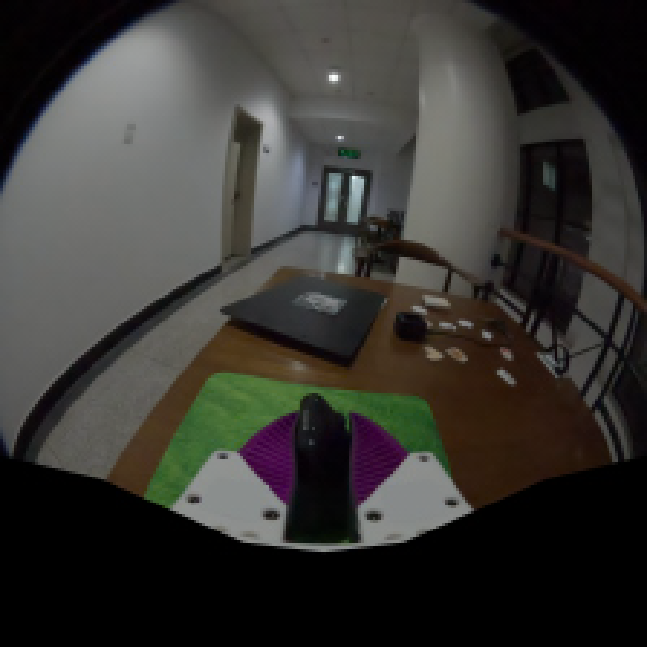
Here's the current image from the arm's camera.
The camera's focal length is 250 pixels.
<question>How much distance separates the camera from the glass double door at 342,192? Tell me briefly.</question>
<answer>That's 619.5 centimeters.</answer>
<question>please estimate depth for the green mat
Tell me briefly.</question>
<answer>The green mat sits about 23.4 centimeters away.</answer>
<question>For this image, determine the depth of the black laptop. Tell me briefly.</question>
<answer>Maybe 42.4 centimeters.</answer>
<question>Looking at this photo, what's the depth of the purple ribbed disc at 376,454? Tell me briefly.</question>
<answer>Estimated at 9.8 centimeters.</answer>
